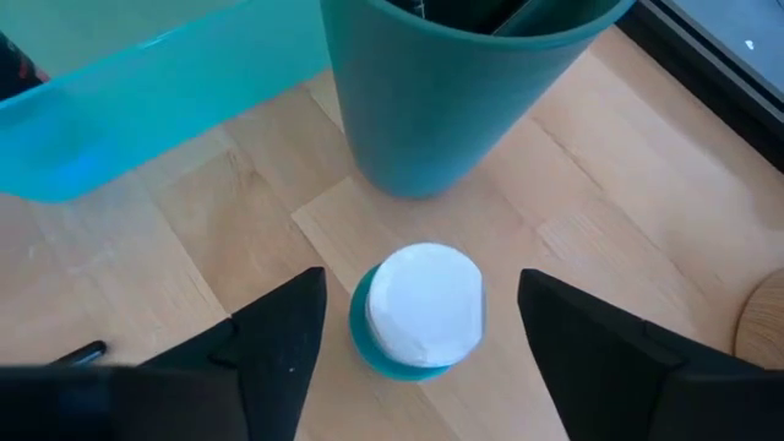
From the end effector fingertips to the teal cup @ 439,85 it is 2.1 in.
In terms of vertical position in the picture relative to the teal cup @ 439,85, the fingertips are further down.
